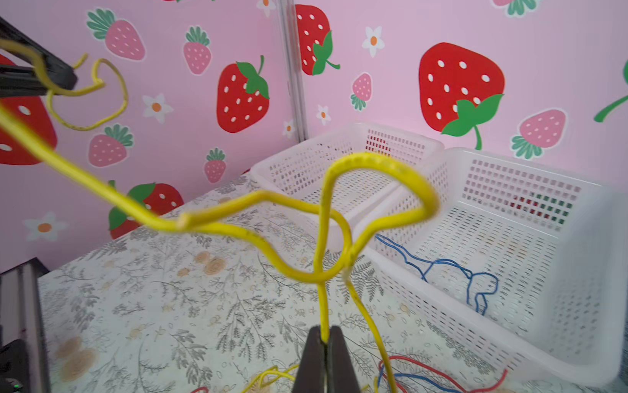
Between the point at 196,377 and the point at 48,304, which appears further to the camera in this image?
the point at 48,304

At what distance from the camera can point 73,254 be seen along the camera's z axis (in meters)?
0.59

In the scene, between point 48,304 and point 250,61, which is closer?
point 48,304

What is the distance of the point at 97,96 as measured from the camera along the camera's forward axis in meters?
0.53

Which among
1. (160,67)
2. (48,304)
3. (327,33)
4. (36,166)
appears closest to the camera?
(48,304)

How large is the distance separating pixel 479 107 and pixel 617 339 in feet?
1.40

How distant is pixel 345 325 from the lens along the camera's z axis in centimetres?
35.8

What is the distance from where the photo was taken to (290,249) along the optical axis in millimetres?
489

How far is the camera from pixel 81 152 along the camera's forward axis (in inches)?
21.43

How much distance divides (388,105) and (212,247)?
521mm

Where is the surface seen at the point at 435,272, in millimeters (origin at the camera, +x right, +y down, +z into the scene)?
(195, 114, 402)

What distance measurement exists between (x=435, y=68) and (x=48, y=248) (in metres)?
0.89

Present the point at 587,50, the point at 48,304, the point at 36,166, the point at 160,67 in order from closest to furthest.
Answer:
the point at 587,50 < the point at 48,304 < the point at 36,166 < the point at 160,67

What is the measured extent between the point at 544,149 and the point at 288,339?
1.796 ft

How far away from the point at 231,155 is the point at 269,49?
308 millimetres

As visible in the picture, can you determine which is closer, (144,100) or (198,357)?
(198,357)

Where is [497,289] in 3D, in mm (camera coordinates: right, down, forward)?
(271, 128, 366)

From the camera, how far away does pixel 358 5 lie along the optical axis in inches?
23.86

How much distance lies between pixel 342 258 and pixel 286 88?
83.4cm

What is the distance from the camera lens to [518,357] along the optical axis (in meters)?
0.24

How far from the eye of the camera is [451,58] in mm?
512

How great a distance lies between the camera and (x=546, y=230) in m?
0.43

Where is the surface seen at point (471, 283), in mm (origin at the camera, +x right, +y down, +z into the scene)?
(240, 123, 378)
